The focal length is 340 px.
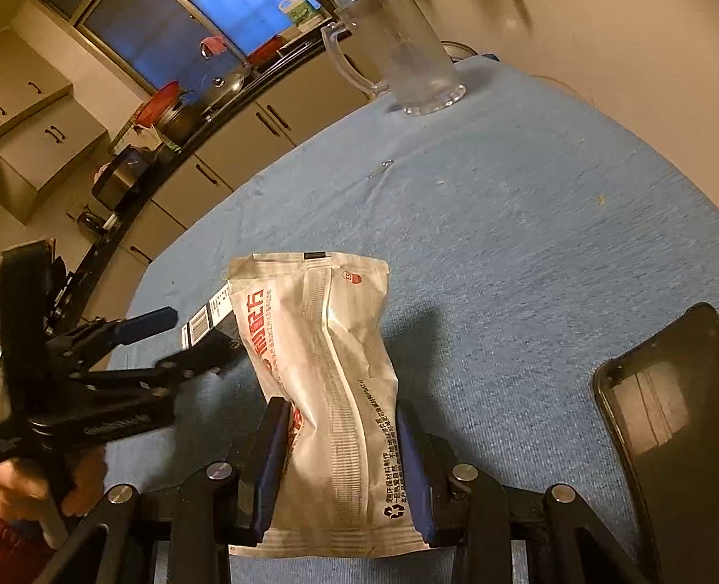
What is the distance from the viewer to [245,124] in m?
1.232

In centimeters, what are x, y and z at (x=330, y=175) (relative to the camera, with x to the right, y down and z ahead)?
(-3.0, -12.8, 35.3)

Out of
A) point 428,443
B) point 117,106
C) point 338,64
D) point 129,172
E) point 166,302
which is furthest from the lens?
point 117,106

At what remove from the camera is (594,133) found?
0.192 meters

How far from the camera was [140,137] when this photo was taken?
1529mm

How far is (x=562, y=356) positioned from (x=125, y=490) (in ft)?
0.552

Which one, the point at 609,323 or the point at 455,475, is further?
the point at 609,323

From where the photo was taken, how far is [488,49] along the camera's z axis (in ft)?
2.019

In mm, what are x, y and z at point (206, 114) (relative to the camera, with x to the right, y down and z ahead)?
(-849, -1039, 1591)

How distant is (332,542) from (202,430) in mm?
182

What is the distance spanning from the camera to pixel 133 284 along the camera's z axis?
1.153 metres

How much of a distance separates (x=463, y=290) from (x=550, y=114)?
0.196 meters

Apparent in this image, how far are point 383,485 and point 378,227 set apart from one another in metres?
0.193

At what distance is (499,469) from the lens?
0.383 feet

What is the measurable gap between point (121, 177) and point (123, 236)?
0.350 m

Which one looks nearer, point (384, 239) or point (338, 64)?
point (384, 239)

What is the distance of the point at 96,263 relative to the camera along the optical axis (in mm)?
1032

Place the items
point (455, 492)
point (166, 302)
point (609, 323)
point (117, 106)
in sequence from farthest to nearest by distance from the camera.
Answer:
point (117, 106), point (166, 302), point (609, 323), point (455, 492)

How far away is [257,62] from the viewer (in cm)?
140.7

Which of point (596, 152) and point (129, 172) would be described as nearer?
point (596, 152)

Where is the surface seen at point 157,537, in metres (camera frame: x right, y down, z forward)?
(-0.049, 0.059, 0.055)

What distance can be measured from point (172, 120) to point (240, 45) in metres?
0.596

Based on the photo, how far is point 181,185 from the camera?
4.532 feet
